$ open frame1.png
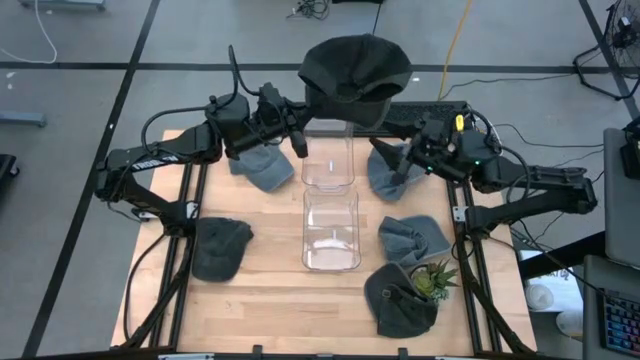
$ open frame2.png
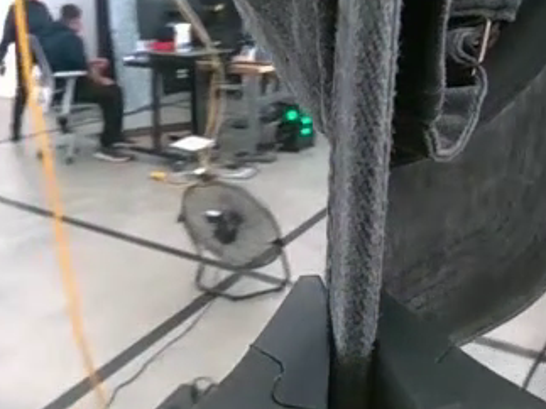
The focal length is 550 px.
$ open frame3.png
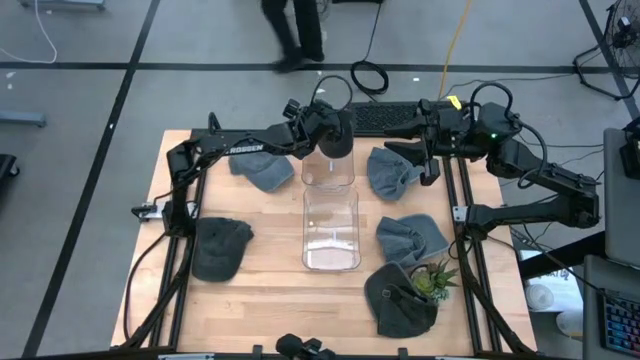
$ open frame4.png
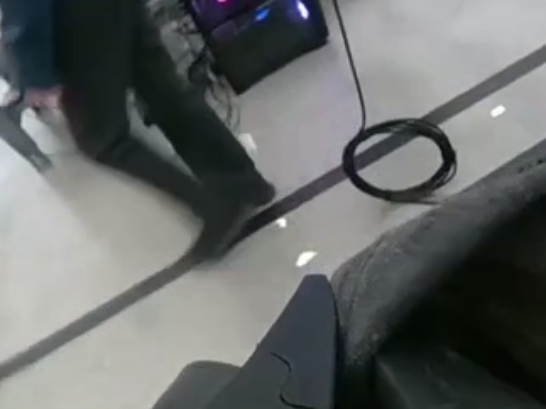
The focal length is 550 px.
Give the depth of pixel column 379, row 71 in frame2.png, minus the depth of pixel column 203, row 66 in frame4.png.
-7.7 feet
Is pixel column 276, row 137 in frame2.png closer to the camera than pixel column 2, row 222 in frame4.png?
No
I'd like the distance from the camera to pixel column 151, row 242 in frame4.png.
About 6.3 feet
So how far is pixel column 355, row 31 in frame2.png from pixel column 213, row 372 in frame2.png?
About 7.3 feet
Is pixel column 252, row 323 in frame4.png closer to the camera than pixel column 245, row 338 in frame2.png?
Yes
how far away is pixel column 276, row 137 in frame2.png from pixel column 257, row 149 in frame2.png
About 1.0 feet
